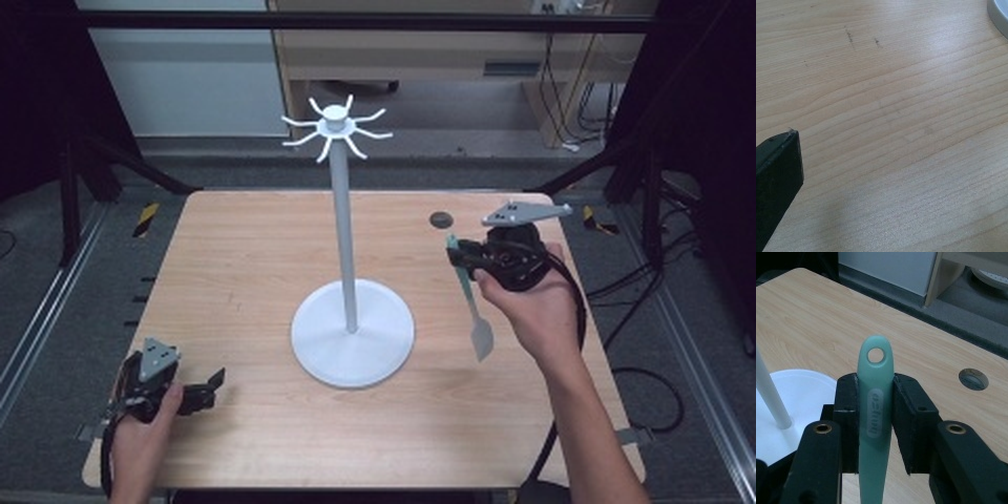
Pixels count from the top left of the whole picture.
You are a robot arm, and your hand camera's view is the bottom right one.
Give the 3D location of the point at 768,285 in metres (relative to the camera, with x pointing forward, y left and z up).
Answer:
(0.562, 0.297, 0.243)

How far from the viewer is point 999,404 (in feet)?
1.264

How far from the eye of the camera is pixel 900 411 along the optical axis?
92 millimetres

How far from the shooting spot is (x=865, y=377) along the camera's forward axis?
0.101 m

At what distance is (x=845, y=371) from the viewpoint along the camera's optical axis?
40.2 cm

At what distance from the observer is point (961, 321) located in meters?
1.511

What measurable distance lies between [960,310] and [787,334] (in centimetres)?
138.9

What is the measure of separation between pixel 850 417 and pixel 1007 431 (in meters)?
0.347

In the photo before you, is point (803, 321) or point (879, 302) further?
point (879, 302)

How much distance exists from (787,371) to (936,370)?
10.31 inches

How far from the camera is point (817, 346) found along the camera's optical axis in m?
0.434

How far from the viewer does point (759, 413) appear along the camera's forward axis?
32.2 centimetres

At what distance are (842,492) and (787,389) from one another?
17.7 cm

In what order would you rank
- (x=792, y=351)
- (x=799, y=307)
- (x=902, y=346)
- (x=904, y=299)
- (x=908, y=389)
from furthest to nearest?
(x=904, y=299) → (x=799, y=307) → (x=902, y=346) → (x=792, y=351) → (x=908, y=389)

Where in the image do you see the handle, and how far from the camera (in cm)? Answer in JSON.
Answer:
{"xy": [874, 409], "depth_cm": 10.7}

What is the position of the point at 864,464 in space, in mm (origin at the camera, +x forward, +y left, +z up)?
(127, 10, -48)

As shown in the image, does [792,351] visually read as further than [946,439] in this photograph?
Yes

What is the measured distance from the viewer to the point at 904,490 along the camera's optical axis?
0.945 ft
